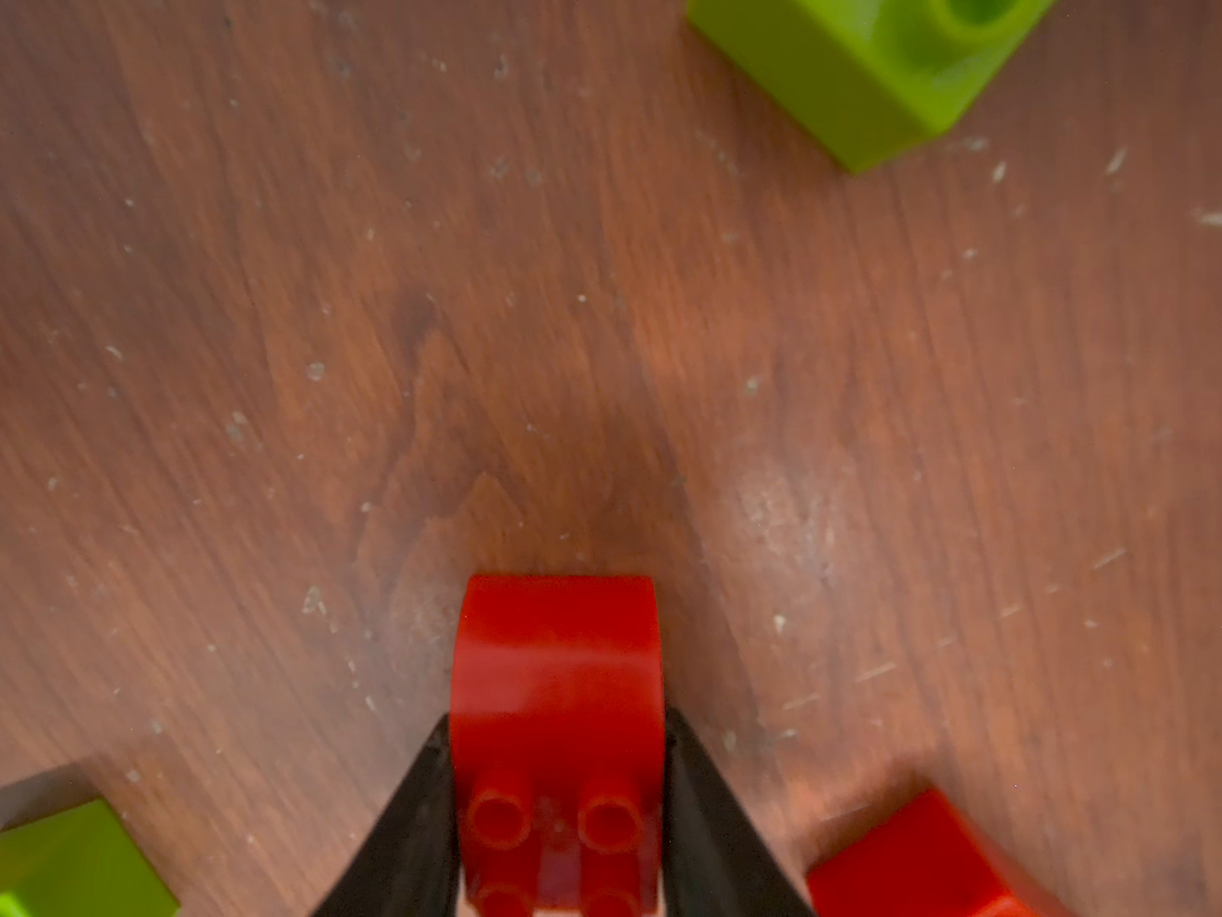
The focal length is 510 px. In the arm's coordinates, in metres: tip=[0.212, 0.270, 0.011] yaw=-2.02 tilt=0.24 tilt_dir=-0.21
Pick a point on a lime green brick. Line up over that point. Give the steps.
Lime green brick: pixel (877, 71)
Going straight down, the gripper lands at: (568, 743)
Gap right in the image: about 0.034 m
Gap up in the image: about 0.095 m
Image right, in the arm's axes = (cos(yaw), sin(yaw)) = (cos(-2.02), sin(-2.02)) = (-0.434, -0.901)
Image up, in the arm's axes = (-sin(yaw), cos(yaw)) = (0.901, -0.434)
Move = gap right * image right + gap up * image up = 0.034 * (-0.434, -0.901) + 0.095 * (0.901, -0.434) = (0.071, -0.072) m
New position = tip + move = (0.212, 0.270) + (0.071, -0.072) = (0.283, 0.198) m
Length of the move = sqrt(0.071^2 + (-0.072)^2) = 0.101 m
Already lined up (within 0.02 m)? 0.101 >= 0.02, so no
